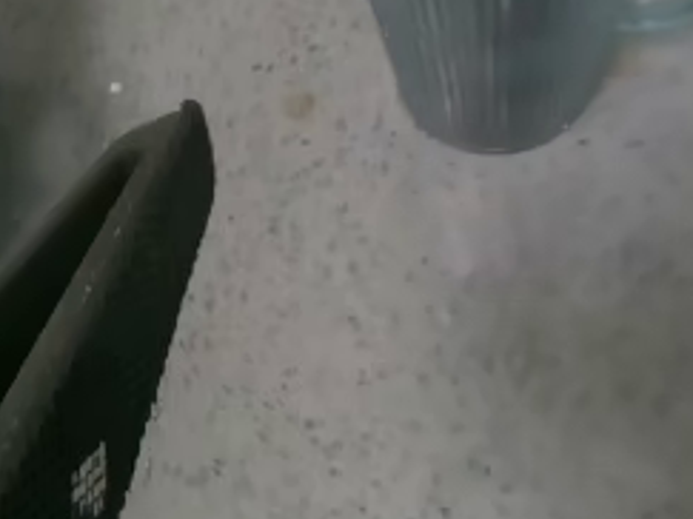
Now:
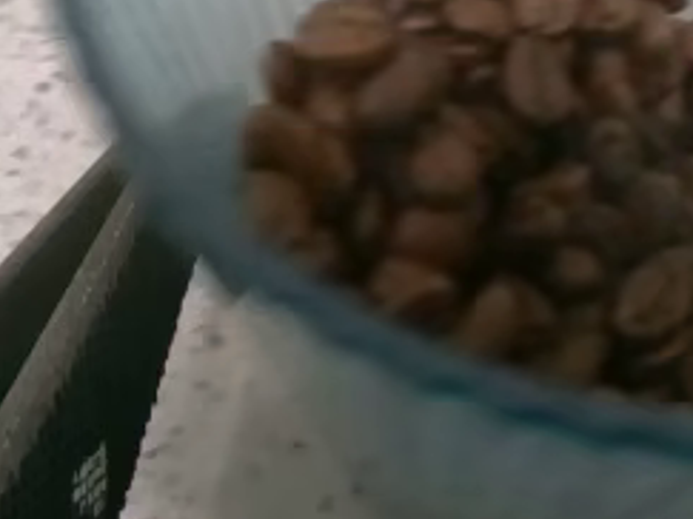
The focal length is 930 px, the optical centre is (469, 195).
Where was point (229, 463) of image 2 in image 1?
[347, 76]
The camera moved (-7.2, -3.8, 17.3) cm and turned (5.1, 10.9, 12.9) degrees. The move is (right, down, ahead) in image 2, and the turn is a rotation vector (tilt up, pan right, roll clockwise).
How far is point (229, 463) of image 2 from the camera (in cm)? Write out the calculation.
Same point in image 1: (347, 76)
Lens distortion: small
Without the rotation = (347, 76) rotated by (-5.1, -10.9, -12.9) degrees = (147, 207)
Shift in y = 207 - 463 = -256 px
Pixels from centre = 207 - 195 = 12 px
Depth = (focal length × move down - pixels from centre × move ahead) / shift = (930 × (-3.8) - 12 × 17.3) / (-256) = (-3534 - 207.6) / (-256) = -3741.6 / (-256) = 14.6 cm
